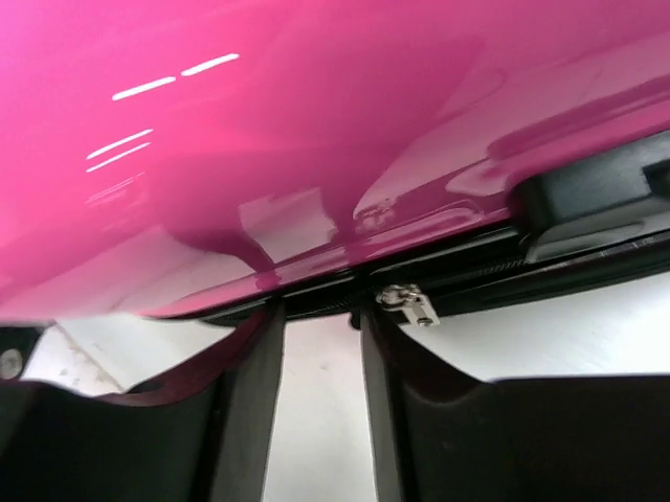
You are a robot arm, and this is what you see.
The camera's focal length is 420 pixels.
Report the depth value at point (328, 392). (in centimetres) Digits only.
27.6
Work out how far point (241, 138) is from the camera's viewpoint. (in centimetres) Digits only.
6.9
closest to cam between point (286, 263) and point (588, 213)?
point (588, 213)
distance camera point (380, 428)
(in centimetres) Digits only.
8.9
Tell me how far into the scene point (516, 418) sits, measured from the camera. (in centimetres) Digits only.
3.1
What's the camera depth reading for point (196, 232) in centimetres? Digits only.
8.9
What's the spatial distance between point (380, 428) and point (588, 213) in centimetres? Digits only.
6.1
